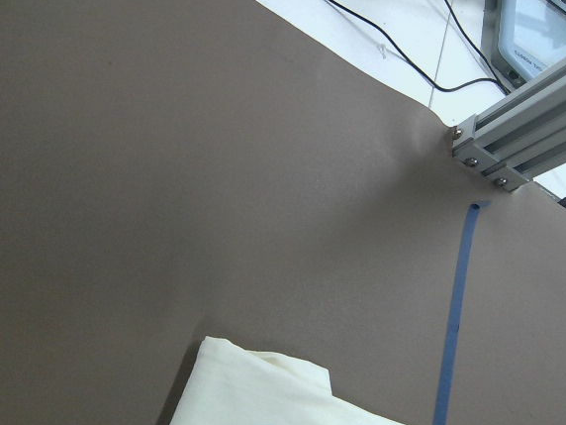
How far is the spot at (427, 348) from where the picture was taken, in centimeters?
30.3 centimeters
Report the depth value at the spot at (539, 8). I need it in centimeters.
73.4 centimeters
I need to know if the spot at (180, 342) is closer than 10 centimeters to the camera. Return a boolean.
false
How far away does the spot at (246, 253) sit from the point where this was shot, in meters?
0.271 meters
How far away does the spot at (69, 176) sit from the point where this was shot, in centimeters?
24.2 centimeters
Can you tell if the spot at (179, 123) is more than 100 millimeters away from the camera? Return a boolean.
true
